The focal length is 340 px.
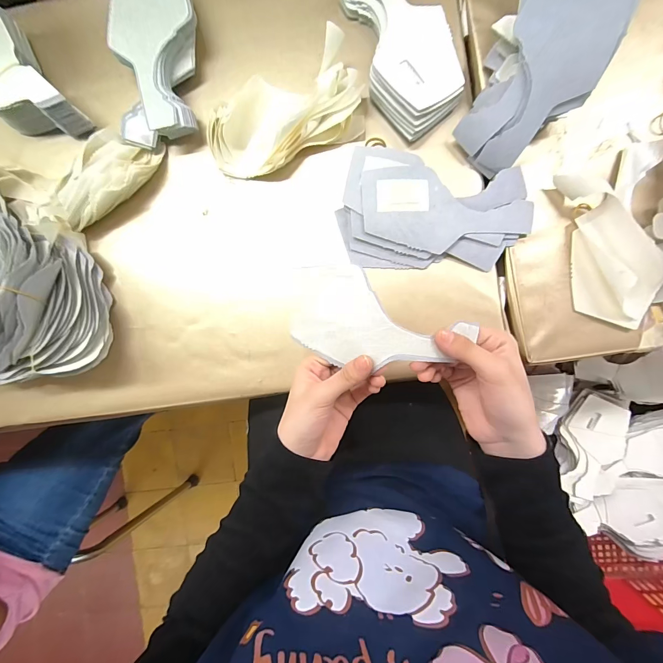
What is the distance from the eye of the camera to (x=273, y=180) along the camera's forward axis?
0.399 m

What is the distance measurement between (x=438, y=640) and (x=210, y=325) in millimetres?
357

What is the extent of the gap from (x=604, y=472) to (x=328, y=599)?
0.631 m

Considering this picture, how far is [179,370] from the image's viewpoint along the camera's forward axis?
40.9 cm

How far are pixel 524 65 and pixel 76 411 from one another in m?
0.622

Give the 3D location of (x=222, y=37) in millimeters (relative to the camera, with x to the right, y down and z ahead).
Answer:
(-129, -348, 403)

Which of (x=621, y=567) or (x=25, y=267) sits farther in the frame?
(x=621, y=567)

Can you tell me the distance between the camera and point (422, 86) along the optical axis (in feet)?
1.179

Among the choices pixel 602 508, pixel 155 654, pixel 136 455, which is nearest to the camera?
pixel 155 654

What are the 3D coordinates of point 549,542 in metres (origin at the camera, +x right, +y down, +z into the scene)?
(0.199, 0.192, 0.309)

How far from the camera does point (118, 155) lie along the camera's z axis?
0.387 m

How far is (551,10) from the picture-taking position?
30.9 cm

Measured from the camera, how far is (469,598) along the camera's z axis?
0.261 meters

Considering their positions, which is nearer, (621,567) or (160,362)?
(160,362)

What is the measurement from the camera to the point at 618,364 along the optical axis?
629mm

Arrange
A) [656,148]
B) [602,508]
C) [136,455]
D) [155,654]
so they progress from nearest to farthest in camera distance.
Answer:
[155,654], [656,148], [602,508], [136,455]

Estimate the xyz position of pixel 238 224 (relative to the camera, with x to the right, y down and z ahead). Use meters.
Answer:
(-0.111, -0.127, 0.405)

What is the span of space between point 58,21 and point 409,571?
0.705 metres

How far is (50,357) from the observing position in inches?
14.79

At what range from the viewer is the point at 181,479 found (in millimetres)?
1142

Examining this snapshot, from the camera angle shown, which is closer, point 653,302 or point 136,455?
point 653,302

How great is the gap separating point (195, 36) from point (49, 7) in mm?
186

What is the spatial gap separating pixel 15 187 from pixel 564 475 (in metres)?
0.937
